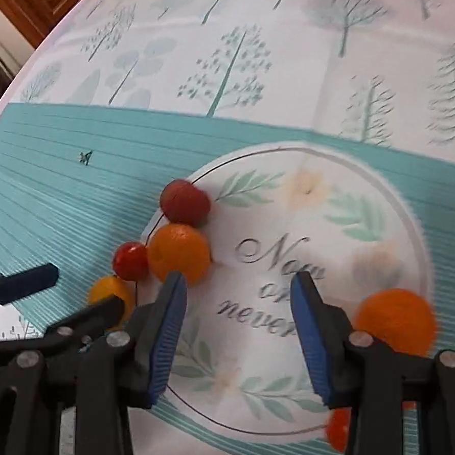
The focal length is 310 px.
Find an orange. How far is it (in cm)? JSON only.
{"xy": [175, 246], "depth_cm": 18.1}
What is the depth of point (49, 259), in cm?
24.4
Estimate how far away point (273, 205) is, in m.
0.209
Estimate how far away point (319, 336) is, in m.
0.081
